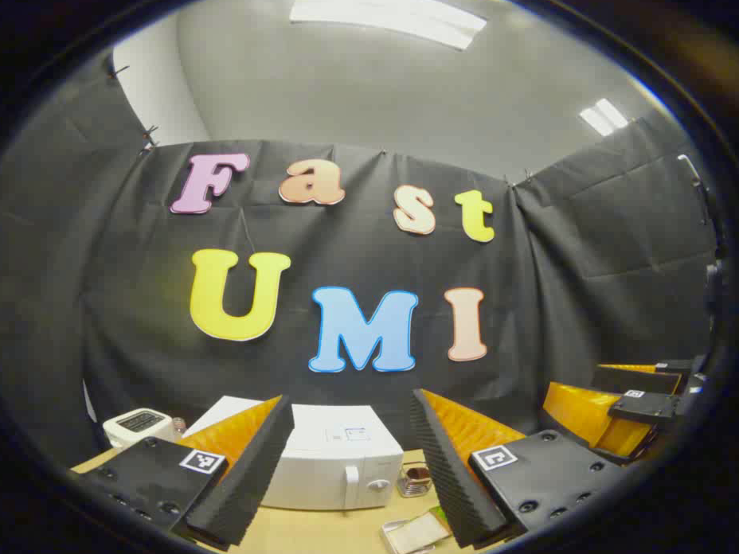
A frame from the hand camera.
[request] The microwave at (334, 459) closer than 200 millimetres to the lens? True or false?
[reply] False
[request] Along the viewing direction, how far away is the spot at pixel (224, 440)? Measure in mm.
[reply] I'd estimate 78 millimetres.
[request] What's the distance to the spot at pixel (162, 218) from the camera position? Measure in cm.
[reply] Looks like 71.3 centimetres.
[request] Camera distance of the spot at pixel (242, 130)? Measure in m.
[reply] I'd estimate 1.852 metres.
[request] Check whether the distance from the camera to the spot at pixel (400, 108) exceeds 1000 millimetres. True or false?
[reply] True
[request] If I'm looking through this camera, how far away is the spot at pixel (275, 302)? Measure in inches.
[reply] Somewhere near 29.9 inches.
